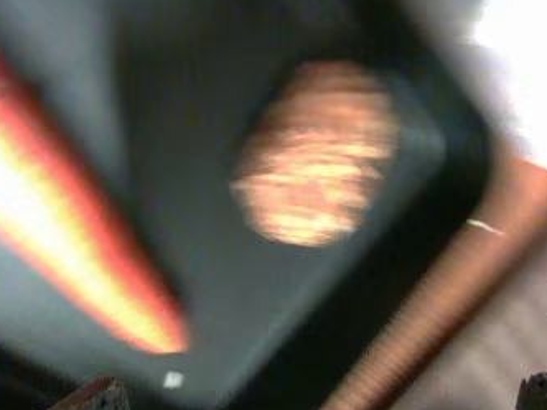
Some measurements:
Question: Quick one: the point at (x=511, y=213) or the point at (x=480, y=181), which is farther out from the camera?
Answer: point at (x=511, y=213)

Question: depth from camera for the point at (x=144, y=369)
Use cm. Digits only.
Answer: 20.4

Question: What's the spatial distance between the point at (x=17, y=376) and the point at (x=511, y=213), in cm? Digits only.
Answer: 21.9

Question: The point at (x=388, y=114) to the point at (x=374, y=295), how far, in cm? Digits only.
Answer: 7.1

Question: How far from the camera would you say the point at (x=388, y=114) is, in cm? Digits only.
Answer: 20.7

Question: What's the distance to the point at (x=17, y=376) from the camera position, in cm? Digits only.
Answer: 18.8

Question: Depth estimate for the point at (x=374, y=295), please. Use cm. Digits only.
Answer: 20.2

